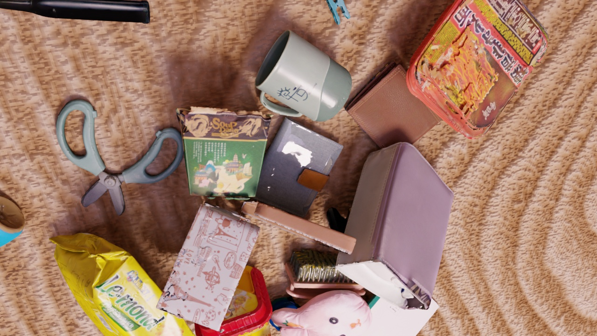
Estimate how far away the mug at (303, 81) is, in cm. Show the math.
Opposite edges: (264, 58), (341, 109)
True size ≈ 12.2 cm
Size in the image = √((341 − 264)² + (109 − 58)²) = 92 px
Focal length ≈ 430 px
Depth = focal length × true size ÷ size in the image = 430 × 12.2 ÷ 92 = 57.0 cm
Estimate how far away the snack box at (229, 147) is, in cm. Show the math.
Opposite edges: (177, 117), (270, 117)
True size ≈ 11.8 cm
Size in the image = 270 − 177 = 93 px
Depth = focal length × true size ÷ size in the image = 430 × 11.8 ÷ 93 = 54.6 cm
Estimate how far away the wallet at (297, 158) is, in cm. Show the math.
Opposite edges: (313, 131), (274, 207)
True size ≈ 12.6 cm
Size in the image = √((313 − 274)² + (207 − 131)²) = 85 px
Depth = focal length × true size ÷ size in the image = 430 × 12.6 ÷ 85 = 63.7 cm
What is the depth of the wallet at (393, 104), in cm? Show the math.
Opposite edges: (369, 80), (419, 139)
True size ≈ 11.5 cm
Size in the image = √((419 − 369)² + (139 − 80)²) = 77 px
Depth = focal length × true size ÷ size in the image = 430 × 11.5 ÷ 77 = 64.2 cm
